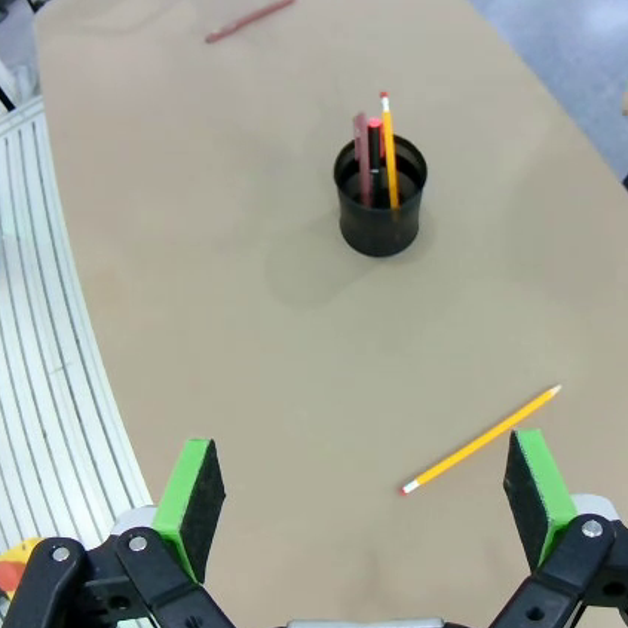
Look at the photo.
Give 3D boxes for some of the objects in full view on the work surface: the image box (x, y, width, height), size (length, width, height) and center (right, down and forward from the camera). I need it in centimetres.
- black pen holder: [334, 135, 94, 122], [8.6, 8.5, 9.0], [6.5, -10.6, 50.7] cm

